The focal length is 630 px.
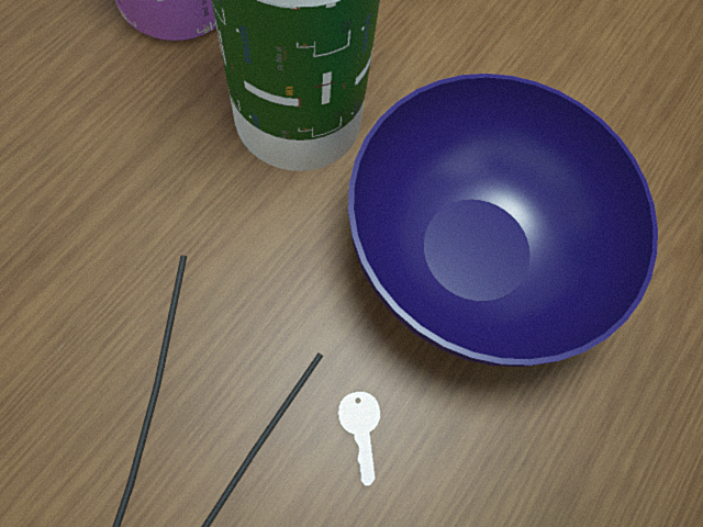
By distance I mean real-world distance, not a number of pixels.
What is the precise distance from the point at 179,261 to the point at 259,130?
96 mm

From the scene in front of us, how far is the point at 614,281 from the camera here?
372 millimetres

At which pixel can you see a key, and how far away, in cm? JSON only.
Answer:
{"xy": [360, 427], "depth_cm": 37.1}

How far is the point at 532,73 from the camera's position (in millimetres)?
471

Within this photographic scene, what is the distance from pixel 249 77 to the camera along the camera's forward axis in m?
0.344

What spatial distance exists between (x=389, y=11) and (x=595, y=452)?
1.143 feet

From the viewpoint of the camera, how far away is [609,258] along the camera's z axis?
15.11 inches

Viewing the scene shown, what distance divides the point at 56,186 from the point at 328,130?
7.02 inches

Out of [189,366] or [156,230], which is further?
[156,230]

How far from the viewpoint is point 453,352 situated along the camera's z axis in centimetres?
33.0

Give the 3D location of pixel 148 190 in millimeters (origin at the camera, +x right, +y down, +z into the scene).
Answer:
(-131, -47, 416)

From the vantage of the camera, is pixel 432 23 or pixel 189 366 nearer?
pixel 189 366

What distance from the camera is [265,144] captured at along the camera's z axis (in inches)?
15.94

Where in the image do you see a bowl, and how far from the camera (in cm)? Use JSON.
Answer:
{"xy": [502, 220], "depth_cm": 42.2}

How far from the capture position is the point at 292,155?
1.341ft

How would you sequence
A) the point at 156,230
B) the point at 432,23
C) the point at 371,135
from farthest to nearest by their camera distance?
the point at 432,23
the point at 156,230
the point at 371,135

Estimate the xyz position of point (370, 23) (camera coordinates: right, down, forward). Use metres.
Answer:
(0.010, -0.124, 0.325)

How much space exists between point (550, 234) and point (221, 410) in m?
0.240

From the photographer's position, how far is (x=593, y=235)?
1.306 ft
